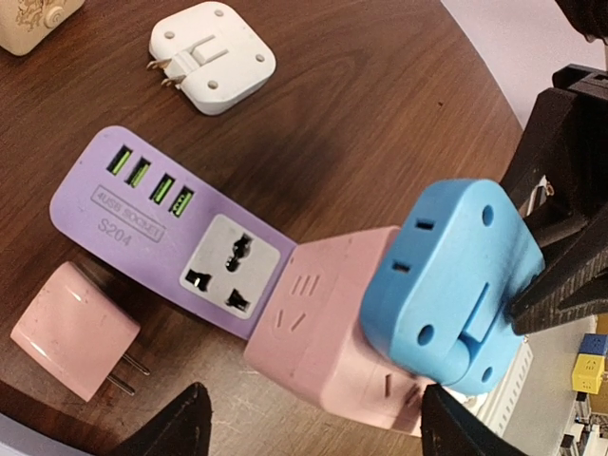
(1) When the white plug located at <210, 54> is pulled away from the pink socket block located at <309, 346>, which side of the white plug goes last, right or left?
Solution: Right
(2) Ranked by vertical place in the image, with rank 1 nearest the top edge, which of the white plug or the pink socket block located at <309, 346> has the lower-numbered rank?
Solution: The white plug
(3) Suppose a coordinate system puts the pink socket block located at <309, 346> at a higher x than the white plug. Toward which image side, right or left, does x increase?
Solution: Right
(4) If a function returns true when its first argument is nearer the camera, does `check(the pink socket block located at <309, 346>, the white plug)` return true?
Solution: Yes
